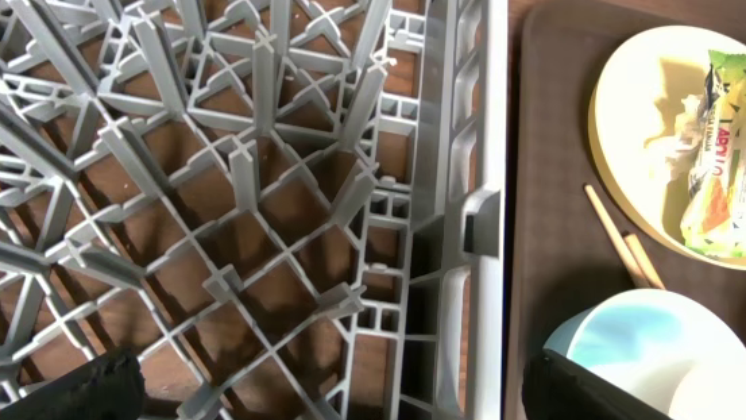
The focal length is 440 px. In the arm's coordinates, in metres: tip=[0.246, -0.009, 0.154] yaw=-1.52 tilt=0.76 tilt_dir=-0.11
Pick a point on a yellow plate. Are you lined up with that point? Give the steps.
Yellow plate: pixel (656, 69)
Going straight down, the gripper lands at: (284, 359)
Gap right in the picture ≈ 0.270 m
Gap up in the picture ≈ 0.211 m
Picture right, in the arm's axes = (cos(yaw), sin(yaw)) = (cos(-1.52), sin(-1.52)) = (0.051, -0.999)
Picture up, in the arm's axes = (-sin(yaw), cos(yaw)) = (0.999, 0.051)
Move = gap right * picture right + gap up * picture up = 0.270 * (0.051, -0.999) + 0.211 * (0.999, 0.051) = (0.225, -0.259) m
Goal = tip + move = (0.246, -0.009) + (0.225, -0.259) = (0.471, -0.268) m
Distance to move = sqrt(0.225^2 + (-0.259)^2) = 0.343 m
Lined up (within 0.02 m)? 0.343 >= 0.02, so no
